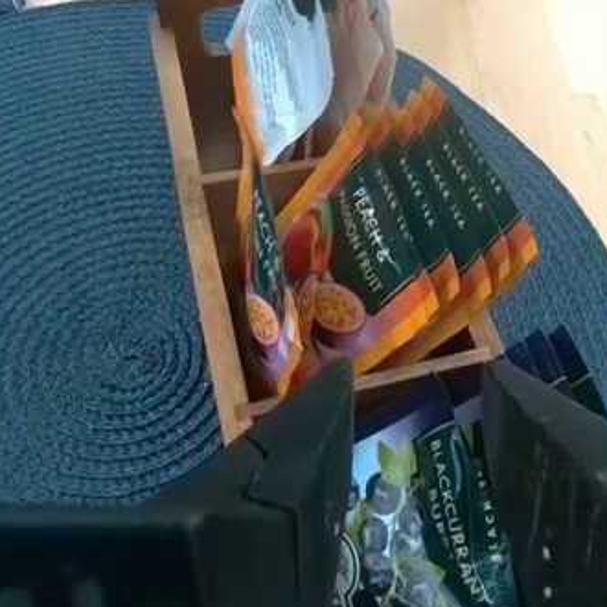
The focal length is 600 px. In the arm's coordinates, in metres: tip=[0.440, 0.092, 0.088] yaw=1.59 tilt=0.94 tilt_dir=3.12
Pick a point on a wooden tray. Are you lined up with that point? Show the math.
Wooden tray: at (188, 70)
Spot straight below the gripper: (396, 482)
Offset right in the picture ~ -0.075 m
Offset up in the picture ~ 0.144 m
Picture right, in the arm's axes = (cos(yaw), sin(yaw)) = (cos(1.59), sin(1.59)) = (-0.019, 1.000)
Picture up, in the arm's axes = (-sin(yaw), cos(yaw)) = (-1.000, -0.019)
Move = offset right * picture right + offset up * picture up = -0.075 * (-0.019, 1.000) + 0.144 * (-1.000, -0.019) = (-0.143, -0.078) m
New position = tip + move = (0.440, 0.092) + (-0.143, -0.078) = (0.297, 0.014) m
Distance to move = sqrt((-0.143)**2 + (-0.078)**2) = 0.163 m
Lined up (within 0.02 m)? 0.163 >= 0.02, so no
